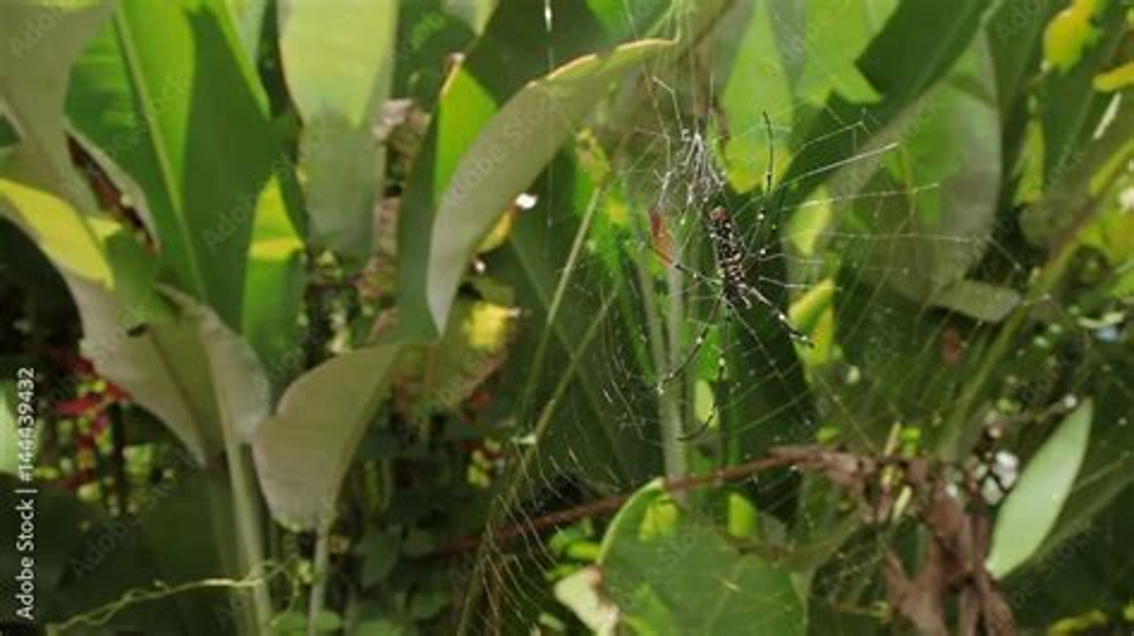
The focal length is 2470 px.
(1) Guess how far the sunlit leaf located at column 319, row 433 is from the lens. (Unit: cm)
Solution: Approx. 218.9 cm.
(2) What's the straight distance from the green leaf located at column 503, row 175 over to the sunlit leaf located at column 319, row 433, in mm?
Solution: Approx. 286 mm.
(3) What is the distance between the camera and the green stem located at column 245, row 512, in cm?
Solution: Approx. 228.5 cm.
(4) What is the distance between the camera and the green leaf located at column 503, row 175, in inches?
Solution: Approx. 83.8 in.
